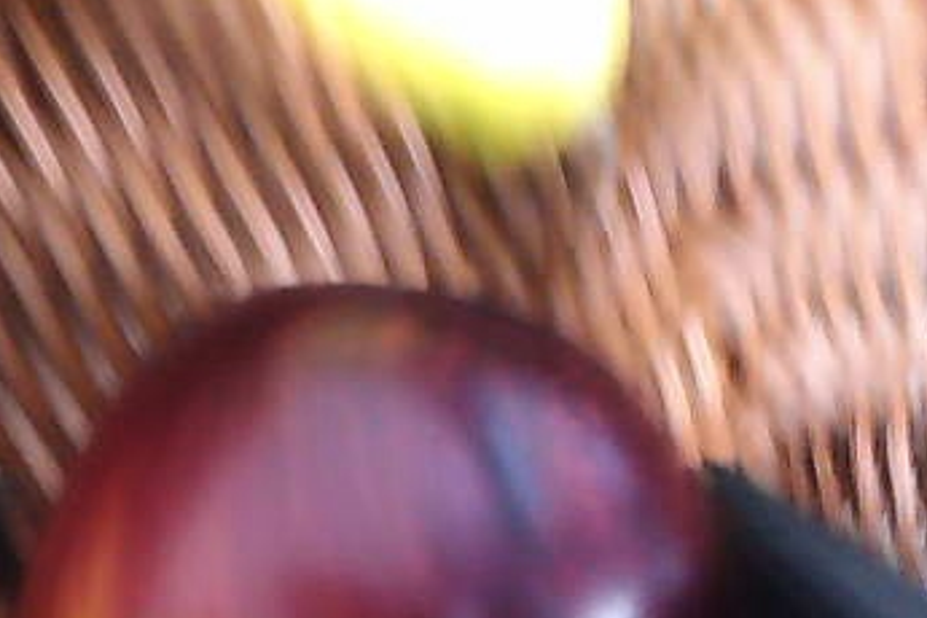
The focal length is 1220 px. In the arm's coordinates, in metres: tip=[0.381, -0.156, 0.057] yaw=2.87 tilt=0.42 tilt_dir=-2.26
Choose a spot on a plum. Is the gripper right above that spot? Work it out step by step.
Plum: at (364, 587)
Where the gripper would land: (369, 504)
Gap right in the image ≈ -0.007 m
Gap up in the image ≈ 0.001 m
Image right, in the arm's axes = (cos(yaw), sin(yaw)) = (cos(2.87), sin(2.87)) = (-0.963, 0.268)
Image up, in the arm's axes = (-sin(yaw), cos(yaw)) = (-0.268, -0.963)
Move = gap right × image right + gap up × image up = -0.007 × (-0.963, 0.268) + 0.001 × (-0.268, -0.963) = (0.006, -0.003) m
Target = tip + move = (0.381, -0.156) + (0.006, -0.003) = (0.387, -0.159) m
Distance to move = √(0.006² + (-0.003)²) = 0.007 m
Lined up (within 0.02 m)? 0.007 < 0.02, so yes
